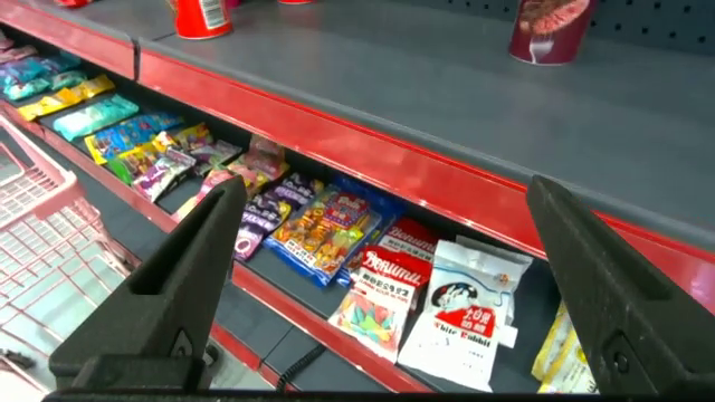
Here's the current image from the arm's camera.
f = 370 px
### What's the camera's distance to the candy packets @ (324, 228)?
71.6 centimeters

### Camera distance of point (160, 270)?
8.6 centimeters

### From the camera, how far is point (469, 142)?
25.6 centimeters

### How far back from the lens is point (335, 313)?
60.6 centimeters

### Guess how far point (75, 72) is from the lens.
130.4 centimeters

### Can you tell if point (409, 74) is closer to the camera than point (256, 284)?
yes

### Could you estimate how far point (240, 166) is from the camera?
88.0 centimeters

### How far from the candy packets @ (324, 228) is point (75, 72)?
122.6 centimeters

